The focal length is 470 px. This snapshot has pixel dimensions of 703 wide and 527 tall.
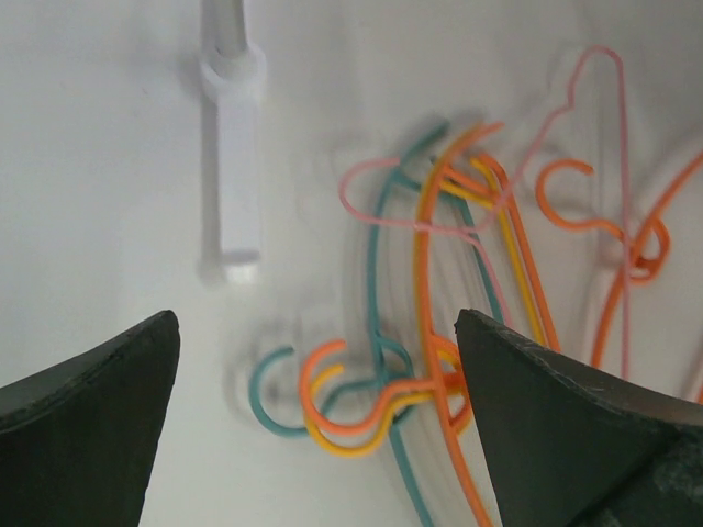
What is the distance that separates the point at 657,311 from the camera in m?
0.376

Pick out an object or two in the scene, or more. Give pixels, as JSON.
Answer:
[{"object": "loose pink hanger", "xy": [624, 164]}, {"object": "yellow hanger", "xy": [512, 247]}, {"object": "orange hanger", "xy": [422, 251]}, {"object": "teal hanger", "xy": [372, 251]}]

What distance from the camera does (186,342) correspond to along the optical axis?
0.343m

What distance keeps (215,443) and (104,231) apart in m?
0.187

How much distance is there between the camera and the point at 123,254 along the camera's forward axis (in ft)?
1.180

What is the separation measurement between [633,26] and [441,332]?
359 mm

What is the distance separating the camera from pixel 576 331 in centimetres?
36.6

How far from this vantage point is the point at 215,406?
331mm

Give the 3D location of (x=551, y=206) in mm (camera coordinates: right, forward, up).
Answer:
(164, 397, 46)

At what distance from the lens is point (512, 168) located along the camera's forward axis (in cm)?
40.7

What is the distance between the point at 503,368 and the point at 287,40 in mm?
407

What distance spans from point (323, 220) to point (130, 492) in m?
0.289

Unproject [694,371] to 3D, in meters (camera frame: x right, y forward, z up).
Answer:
(0.255, 0.364, -0.081)

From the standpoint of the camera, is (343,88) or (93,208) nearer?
(93,208)

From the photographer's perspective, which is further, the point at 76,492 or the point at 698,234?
the point at 698,234

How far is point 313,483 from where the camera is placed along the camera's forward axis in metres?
0.320

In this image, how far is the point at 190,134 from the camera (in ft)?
1.299

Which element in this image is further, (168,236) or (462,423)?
(168,236)
